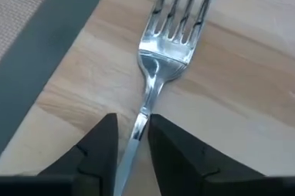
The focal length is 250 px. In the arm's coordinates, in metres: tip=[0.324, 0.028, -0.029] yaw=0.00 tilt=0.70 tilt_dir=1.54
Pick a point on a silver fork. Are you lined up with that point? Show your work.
Silver fork: pixel (164, 47)
Where the gripper would land if lowered straight down: (134, 123)
Error right in the picture ≈ 0.011 m
Error up in the picture ≈ 0.028 m
Picture right, in the arm's axes = (cos(yaw), sin(yaw)) = (cos(0.00), sin(0.00)) = (1.000, 0.000)
Picture up, in the arm's axes = (-sin(yaw), cos(yaw)) = (0.000, 1.000)
Move = error right × picture right + error up × picture up = 0.011 × (1.000, 0.000) + 0.028 × (0.000, 1.000) = (0.011, 0.028) m
Target = tip + move = (0.324, 0.028) + (0.011, 0.028) = (0.335, 0.056) m
Distance to move = √(0.011² + 0.028²) = 0.030 m
Lined up (within 0.02 m)? 0.030 ≥ 0.02, so no
